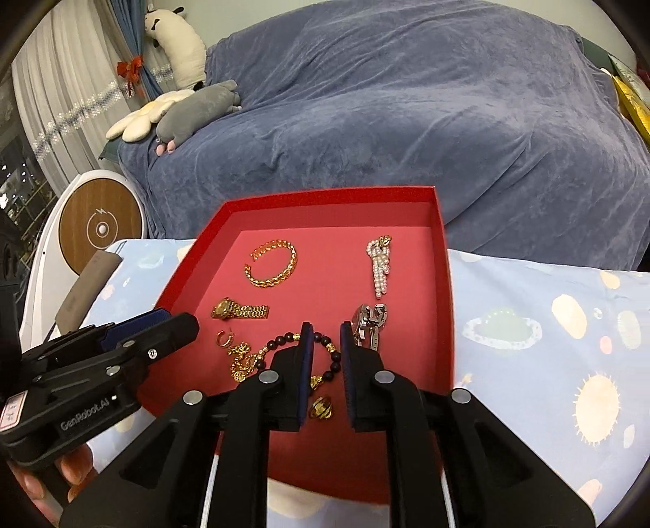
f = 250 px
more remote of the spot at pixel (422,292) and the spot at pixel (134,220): the spot at pixel (134,220)
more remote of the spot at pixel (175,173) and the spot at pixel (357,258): the spot at pixel (175,173)
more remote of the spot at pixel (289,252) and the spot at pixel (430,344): the spot at pixel (289,252)
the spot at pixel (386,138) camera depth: 531 millimeters
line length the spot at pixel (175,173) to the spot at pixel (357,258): 897 millimeters
